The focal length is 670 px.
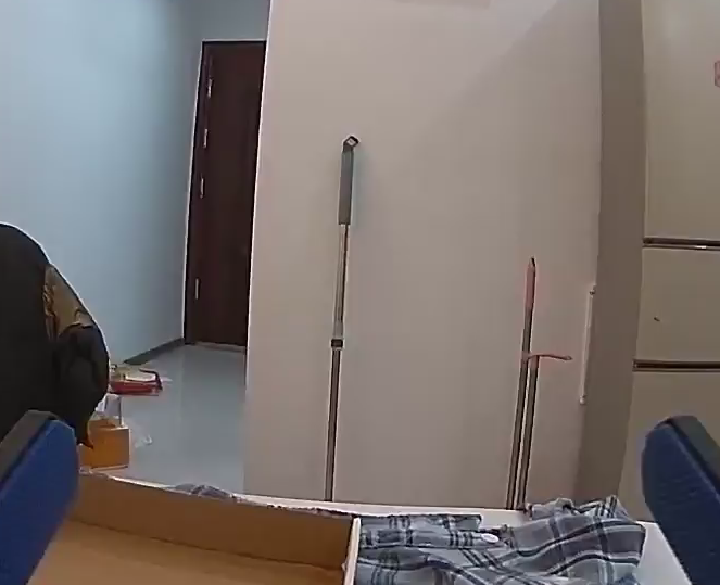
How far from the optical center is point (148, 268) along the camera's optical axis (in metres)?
4.013

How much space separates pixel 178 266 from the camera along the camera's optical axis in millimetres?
4530

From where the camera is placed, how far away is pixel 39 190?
9.010 ft

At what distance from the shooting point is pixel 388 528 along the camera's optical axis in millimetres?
488

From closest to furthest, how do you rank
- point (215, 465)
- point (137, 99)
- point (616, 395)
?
point (616, 395) → point (215, 465) → point (137, 99)

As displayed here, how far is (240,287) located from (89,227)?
1457 mm

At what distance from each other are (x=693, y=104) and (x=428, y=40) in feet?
2.609

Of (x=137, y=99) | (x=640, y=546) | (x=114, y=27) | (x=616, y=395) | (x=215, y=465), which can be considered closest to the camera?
(x=640, y=546)

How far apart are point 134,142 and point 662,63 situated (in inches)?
123.84

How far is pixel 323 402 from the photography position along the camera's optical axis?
183.2cm

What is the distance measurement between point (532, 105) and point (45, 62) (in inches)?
85.47

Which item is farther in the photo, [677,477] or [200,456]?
[200,456]

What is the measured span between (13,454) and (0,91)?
2.792 m

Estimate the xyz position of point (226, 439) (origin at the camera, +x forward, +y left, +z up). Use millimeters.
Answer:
(2832, 578, -646)

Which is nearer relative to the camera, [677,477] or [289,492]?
[677,477]

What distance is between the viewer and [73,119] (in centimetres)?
296.4

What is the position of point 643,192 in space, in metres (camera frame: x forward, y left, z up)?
(1.243, -0.569, 0.191)

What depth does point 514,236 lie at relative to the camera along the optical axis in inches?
68.51

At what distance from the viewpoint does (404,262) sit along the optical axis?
1.782m

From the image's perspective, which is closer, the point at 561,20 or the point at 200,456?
the point at 561,20

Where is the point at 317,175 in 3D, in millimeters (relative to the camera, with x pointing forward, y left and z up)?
(1800, 116, 319)

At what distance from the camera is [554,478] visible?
5.747 feet

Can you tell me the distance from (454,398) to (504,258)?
0.399 meters
